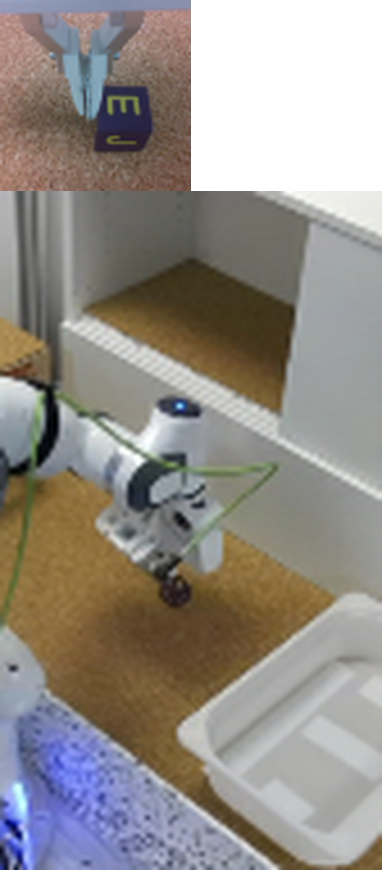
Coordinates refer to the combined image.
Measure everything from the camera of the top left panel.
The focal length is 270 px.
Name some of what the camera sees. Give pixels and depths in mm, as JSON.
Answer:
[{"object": "purple block", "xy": [121, 124], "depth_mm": 171}, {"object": "cork worktop", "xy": [27, 161], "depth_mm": 197}]

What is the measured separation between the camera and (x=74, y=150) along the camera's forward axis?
0.663 ft

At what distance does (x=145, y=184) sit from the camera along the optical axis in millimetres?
189

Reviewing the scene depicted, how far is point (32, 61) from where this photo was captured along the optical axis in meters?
0.25

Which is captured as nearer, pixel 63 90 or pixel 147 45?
pixel 63 90

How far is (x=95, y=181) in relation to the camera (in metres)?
0.19

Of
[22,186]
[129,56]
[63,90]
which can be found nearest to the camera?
[22,186]

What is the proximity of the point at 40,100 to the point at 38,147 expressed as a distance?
4.2 centimetres

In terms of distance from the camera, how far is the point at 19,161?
197mm

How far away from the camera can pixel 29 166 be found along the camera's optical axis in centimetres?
19.5

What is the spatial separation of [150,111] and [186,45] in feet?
0.38

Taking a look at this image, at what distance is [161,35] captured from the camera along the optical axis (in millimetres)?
270

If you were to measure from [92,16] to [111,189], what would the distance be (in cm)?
17.4

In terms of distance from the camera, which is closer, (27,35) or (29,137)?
(29,137)

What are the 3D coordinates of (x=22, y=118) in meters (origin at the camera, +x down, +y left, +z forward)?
(0.019, 0.057, 0.216)

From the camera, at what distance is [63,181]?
189 mm

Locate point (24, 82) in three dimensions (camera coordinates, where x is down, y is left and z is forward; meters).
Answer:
(-0.011, 0.061, 0.236)

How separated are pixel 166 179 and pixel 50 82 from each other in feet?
0.39
